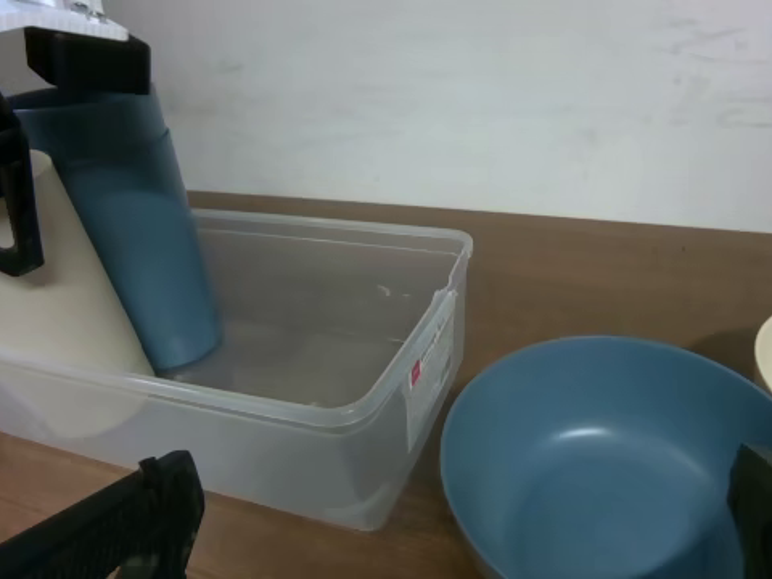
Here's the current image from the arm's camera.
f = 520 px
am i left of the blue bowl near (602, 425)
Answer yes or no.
yes
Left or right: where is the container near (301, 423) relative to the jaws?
left
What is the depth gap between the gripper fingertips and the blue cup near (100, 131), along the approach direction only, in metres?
0.242 metres
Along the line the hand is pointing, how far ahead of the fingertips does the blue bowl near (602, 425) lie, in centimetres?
17.9 centimetres
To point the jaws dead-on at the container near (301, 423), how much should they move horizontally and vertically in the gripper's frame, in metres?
0.065 metres left, then 0.075 metres down
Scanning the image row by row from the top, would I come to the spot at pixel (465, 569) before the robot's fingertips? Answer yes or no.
no
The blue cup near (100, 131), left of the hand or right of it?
left
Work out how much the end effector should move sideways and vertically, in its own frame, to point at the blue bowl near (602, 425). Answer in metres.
0.089 metres right, then 0.134 metres down
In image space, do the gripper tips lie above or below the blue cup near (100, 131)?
below
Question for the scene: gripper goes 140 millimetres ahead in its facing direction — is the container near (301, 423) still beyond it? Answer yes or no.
no
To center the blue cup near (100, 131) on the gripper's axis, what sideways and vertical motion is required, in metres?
0.209 metres left, then 0.029 metres up
